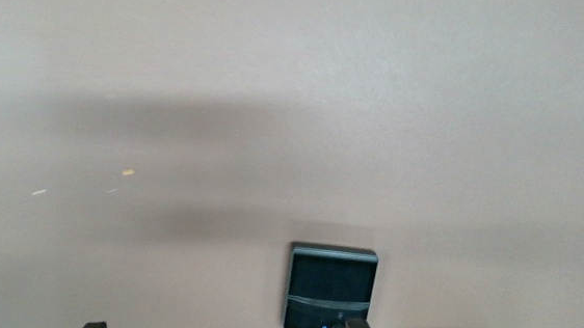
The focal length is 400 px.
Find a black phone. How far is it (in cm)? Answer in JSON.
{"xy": [330, 277], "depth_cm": 33.6}
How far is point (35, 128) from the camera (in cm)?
32.6
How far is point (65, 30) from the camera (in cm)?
30.9
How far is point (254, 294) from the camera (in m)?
0.352
